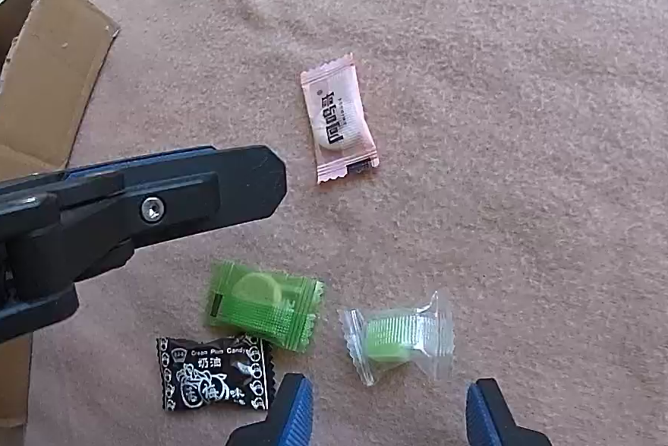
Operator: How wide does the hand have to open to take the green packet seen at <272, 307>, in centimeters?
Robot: 2.2 centimeters
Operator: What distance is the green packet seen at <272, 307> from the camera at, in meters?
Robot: 0.154 meters
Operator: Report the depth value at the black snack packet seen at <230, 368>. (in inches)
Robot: 6.1 inches
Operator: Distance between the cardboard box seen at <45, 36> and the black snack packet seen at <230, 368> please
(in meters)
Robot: 0.203 meters
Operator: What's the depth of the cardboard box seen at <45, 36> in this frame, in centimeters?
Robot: 17.5 centimeters
